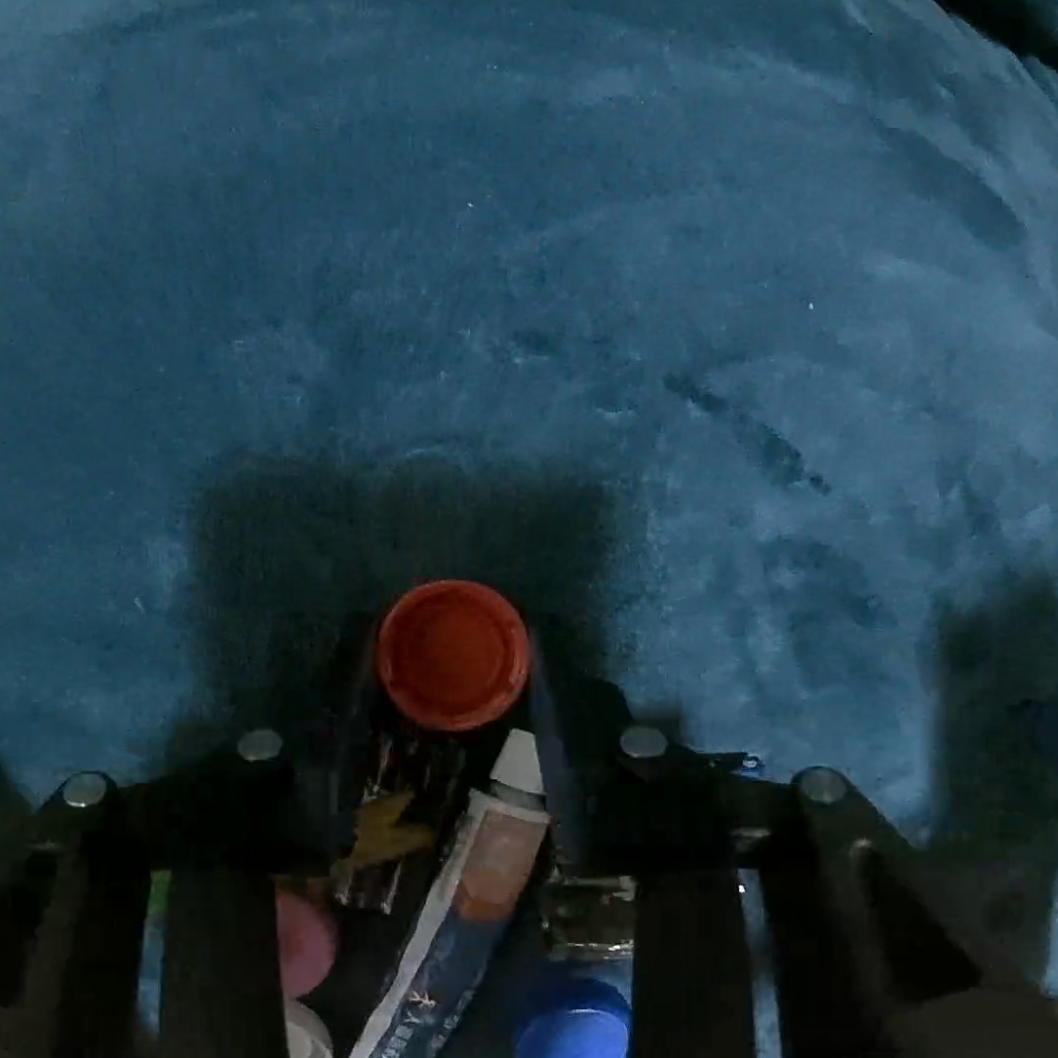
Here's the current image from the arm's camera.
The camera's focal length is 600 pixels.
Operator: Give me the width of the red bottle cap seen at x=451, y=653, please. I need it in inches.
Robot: 1.2 in
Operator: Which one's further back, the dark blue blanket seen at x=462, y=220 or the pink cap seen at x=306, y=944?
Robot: The dark blue blanket
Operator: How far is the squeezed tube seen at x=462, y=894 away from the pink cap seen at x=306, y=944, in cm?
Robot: 3.5 cm
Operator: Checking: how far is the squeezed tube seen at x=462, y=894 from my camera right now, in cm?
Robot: 10.0 cm
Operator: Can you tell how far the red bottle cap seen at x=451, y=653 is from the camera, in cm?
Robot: 11.4 cm
